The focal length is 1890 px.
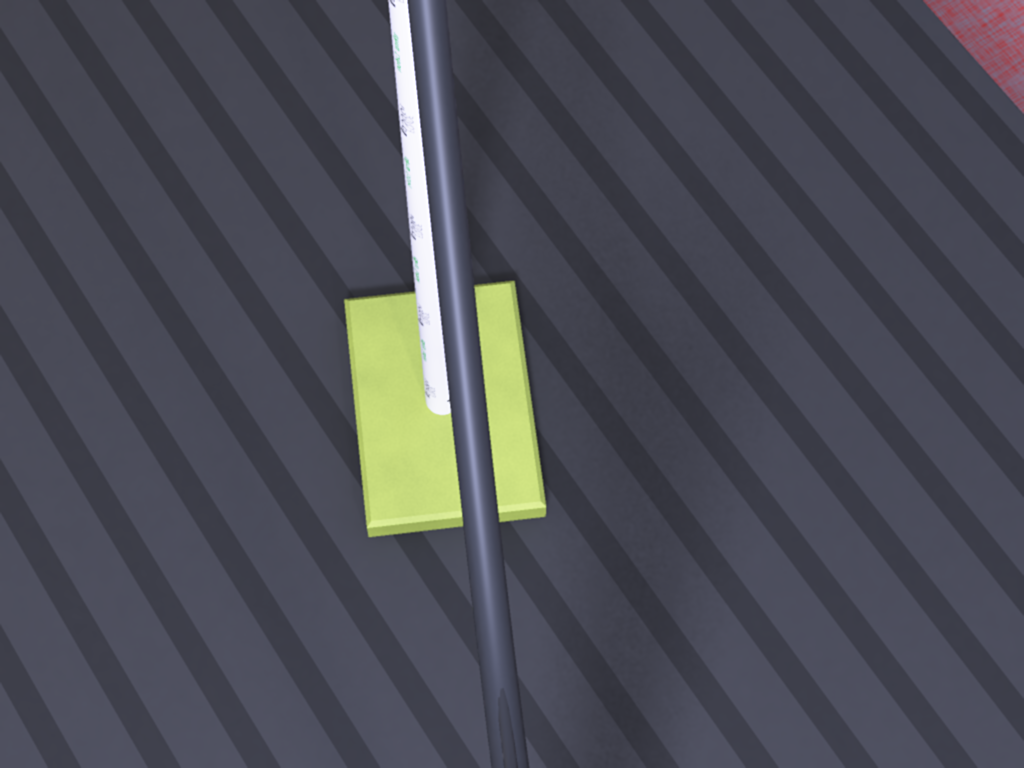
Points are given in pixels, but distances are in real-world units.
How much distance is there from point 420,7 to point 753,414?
0.404 m

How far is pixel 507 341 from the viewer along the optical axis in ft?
2.565

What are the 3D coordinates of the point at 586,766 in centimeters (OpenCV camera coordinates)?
(2.9, 14.7, 72.5)

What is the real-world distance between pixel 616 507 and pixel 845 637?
105 millimetres

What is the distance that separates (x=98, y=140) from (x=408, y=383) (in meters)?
0.188

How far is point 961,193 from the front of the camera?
828 millimetres

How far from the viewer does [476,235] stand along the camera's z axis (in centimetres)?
81.9

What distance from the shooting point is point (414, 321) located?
0.785 metres

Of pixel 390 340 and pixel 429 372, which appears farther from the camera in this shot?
pixel 390 340

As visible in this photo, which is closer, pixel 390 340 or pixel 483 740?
pixel 483 740

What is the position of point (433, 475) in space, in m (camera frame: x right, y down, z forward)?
(-0.032, 0.037, 0.757)

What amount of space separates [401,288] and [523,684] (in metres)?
0.181

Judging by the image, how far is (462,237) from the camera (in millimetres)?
429

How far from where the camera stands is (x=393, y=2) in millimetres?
512

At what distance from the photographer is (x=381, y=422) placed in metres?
0.767

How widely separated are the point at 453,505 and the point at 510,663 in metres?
0.318

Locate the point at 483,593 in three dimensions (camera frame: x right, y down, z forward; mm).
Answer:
(-7, 49, 438)

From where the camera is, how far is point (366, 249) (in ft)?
2.676

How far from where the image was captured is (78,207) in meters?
0.823

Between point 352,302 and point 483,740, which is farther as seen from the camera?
point 352,302

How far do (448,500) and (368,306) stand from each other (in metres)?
0.093
